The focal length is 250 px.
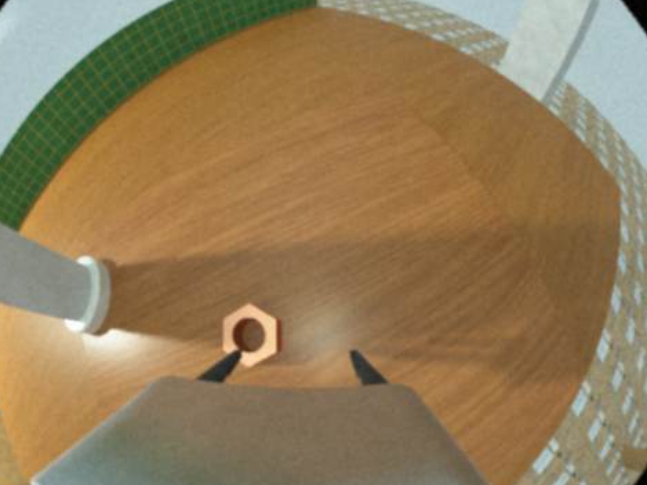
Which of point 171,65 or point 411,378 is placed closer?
point 411,378

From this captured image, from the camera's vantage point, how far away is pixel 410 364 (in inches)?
6.21

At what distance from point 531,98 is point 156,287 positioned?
64.4 cm

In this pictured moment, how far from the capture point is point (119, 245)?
0.211m

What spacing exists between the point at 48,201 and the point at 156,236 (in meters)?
0.406

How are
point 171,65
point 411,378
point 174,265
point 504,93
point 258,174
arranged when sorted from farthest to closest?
point 171,65 > point 504,93 > point 258,174 > point 174,265 > point 411,378

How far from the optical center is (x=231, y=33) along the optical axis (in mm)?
431

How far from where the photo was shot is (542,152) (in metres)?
0.236

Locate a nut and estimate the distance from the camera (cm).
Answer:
[237, 328], 16.3 cm

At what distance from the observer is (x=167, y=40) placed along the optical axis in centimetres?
33.8

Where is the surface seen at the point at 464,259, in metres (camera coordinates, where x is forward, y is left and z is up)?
(0.186, -0.120, -0.014)

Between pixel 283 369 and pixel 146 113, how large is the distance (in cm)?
45.5

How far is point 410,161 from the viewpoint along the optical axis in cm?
22.6

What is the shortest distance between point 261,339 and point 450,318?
147mm

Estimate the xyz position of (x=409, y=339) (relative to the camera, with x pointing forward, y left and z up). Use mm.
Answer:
(165, -64, -71)

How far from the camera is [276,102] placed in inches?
10.96

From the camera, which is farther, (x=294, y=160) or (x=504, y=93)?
(x=504, y=93)

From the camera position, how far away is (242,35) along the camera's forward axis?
41.5cm
